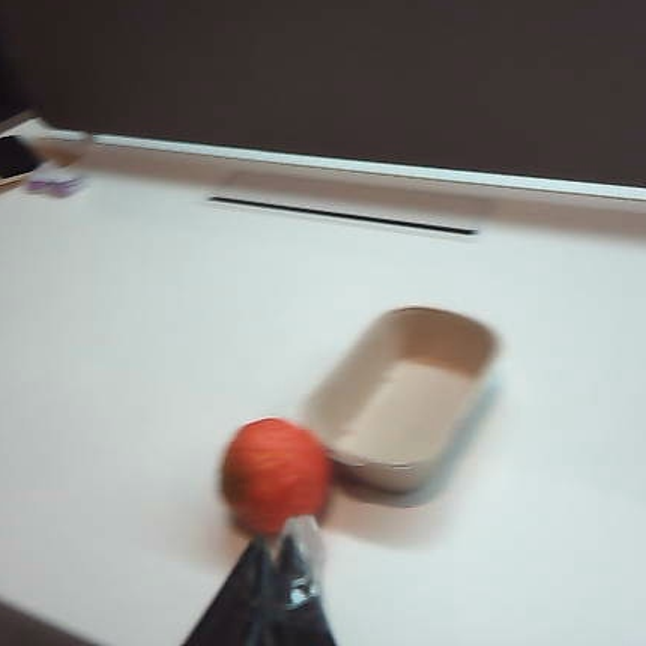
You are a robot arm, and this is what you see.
farther item, the lunchbox vs the orange - The lunchbox.
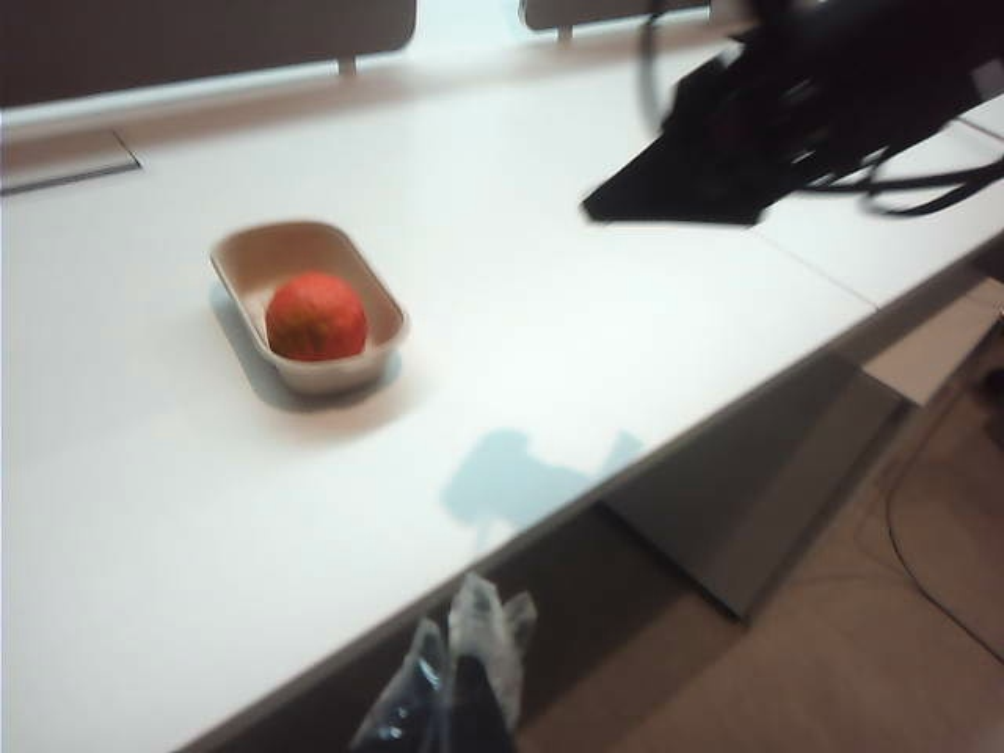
farther item, the lunchbox vs the orange - The lunchbox.
